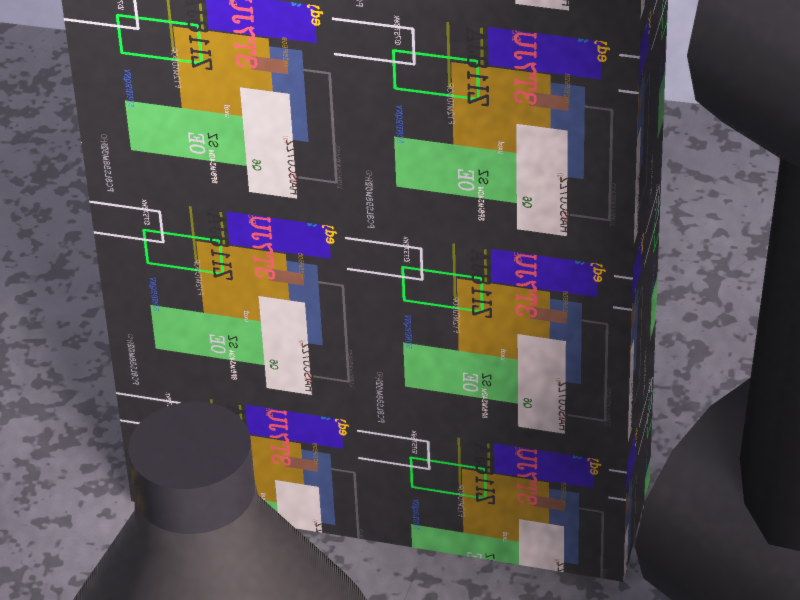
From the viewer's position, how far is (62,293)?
3.952 feet

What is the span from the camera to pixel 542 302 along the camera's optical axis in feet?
3.241

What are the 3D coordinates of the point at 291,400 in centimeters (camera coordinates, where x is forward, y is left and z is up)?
(105.2, 4.0, -3.7)

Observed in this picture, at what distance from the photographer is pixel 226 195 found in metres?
0.991

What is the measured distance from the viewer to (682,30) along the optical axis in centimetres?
262.7

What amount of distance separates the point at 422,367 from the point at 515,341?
0.039 meters

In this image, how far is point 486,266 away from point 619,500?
11.6cm

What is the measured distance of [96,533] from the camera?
110.2 centimetres

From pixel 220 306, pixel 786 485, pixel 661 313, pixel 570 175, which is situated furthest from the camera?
pixel 661 313

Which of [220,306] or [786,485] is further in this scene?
[220,306]

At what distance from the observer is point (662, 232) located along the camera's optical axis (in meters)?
1.221

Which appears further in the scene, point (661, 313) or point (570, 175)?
point (661, 313)

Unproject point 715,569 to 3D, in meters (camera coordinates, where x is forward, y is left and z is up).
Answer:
(0.863, -0.095, -0.081)

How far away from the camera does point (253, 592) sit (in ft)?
2.329

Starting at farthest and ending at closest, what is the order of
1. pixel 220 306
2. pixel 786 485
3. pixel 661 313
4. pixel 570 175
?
pixel 661 313 > pixel 220 306 > pixel 570 175 > pixel 786 485

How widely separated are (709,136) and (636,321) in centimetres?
28.7

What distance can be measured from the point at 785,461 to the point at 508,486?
239 millimetres

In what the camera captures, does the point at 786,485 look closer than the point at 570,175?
Yes

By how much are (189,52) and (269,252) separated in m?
0.088

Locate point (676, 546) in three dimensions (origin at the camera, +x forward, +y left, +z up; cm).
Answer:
(87.3, -8.5, -7.5)

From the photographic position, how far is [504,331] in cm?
100.2

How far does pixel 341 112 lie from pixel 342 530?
0.678ft

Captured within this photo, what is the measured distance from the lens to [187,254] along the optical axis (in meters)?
1.015
